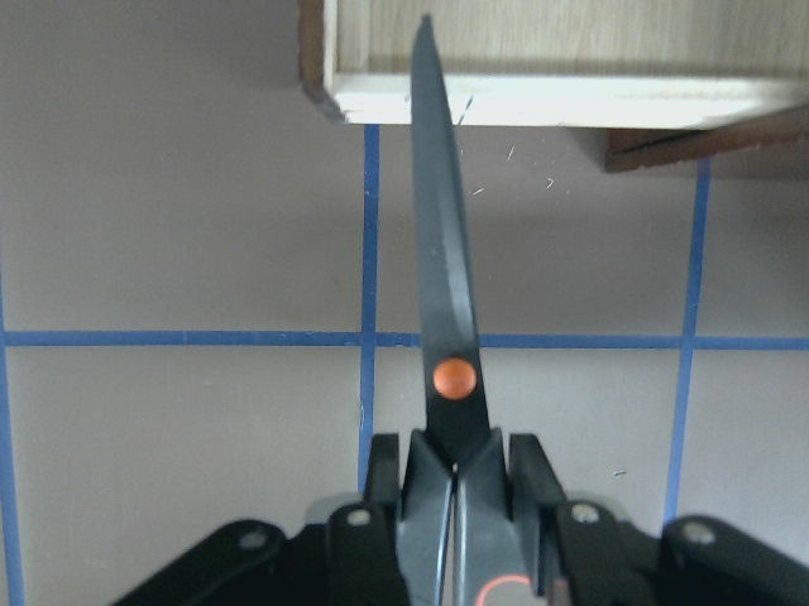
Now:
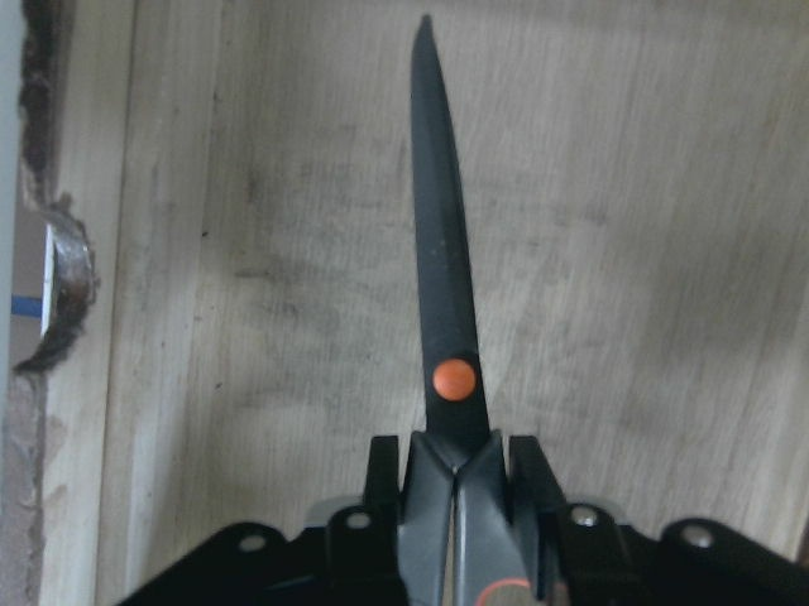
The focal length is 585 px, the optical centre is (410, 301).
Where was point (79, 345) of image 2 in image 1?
out of view
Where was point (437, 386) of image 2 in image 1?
moved
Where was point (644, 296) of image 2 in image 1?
out of view
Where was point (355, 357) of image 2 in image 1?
out of view
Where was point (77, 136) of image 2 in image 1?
out of view
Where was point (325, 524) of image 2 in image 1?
on the gripper
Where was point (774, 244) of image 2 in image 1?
out of view
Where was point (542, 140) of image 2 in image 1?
out of view
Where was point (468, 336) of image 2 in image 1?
moved
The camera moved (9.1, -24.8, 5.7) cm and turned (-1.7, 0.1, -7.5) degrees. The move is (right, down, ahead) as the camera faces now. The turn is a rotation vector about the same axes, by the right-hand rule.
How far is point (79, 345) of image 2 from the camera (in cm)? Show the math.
Same point in image 1: out of view, so can't triangulate
Depth ≈ 15.2 cm
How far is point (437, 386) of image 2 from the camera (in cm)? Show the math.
Same point in image 1: it moved, so can't triangulate
Depth ≈ 14.3 cm
